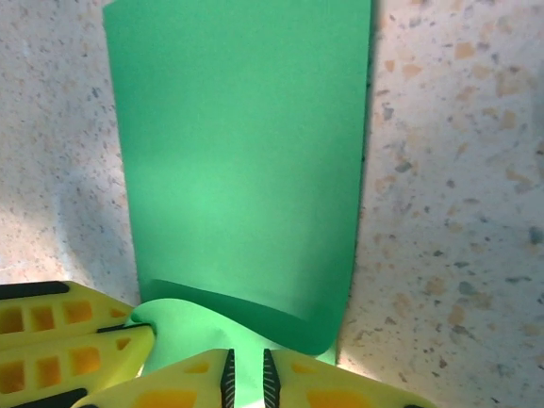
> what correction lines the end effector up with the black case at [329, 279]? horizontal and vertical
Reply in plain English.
This image doesn't seem to have a black case in it.
> Point to the sheet, then give the depth in m.
[242, 160], 0.107 metres
